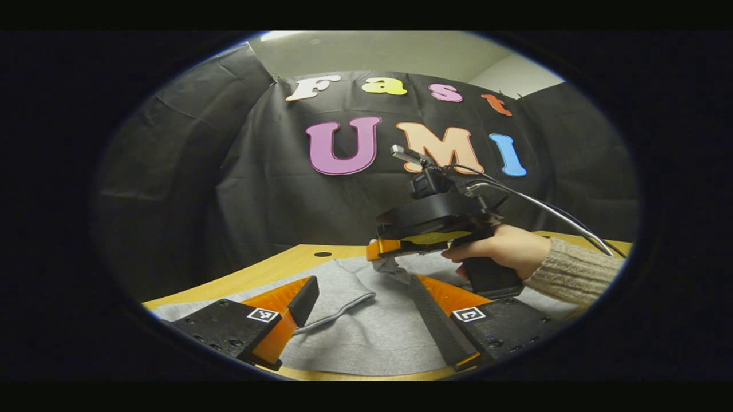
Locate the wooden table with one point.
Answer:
(269, 269)

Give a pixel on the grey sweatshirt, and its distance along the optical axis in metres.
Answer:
[366,332], 0.149 metres

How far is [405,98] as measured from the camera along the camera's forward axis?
0.630 m

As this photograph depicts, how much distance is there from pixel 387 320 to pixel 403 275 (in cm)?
8.1

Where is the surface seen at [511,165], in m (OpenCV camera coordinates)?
(0.663, -0.237, 0.617)

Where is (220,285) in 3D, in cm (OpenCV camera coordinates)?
(-27.0, 15.9, 23.1)

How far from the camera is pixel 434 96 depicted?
25.01 inches

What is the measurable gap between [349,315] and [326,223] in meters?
0.502

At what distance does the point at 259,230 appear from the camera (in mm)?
641

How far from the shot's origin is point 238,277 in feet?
0.941

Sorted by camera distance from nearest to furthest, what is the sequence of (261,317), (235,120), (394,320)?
1. (261,317)
2. (394,320)
3. (235,120)

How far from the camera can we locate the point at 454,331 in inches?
2.37

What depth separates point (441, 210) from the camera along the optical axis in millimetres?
130

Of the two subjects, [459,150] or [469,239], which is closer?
[469,239]

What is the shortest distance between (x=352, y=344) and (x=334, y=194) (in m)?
0.569

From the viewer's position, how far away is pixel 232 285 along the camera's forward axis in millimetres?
245

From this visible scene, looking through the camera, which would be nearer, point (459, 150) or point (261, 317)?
point (261, 317)

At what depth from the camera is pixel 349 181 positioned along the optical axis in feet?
2.088

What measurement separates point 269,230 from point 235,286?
436 mm
